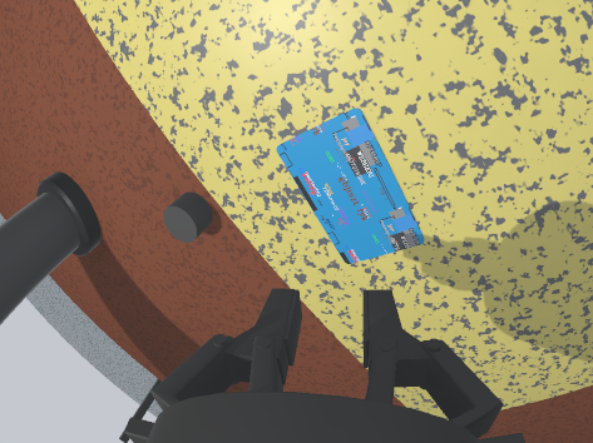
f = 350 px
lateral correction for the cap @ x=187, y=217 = left
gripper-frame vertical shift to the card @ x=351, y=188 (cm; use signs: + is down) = -2.0
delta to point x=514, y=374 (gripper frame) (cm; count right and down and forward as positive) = (+14.2, +13.3, +5.8)
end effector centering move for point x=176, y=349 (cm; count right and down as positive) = (-20.6, +21.5)
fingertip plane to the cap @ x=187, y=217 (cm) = 7.9
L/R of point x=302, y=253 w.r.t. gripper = left
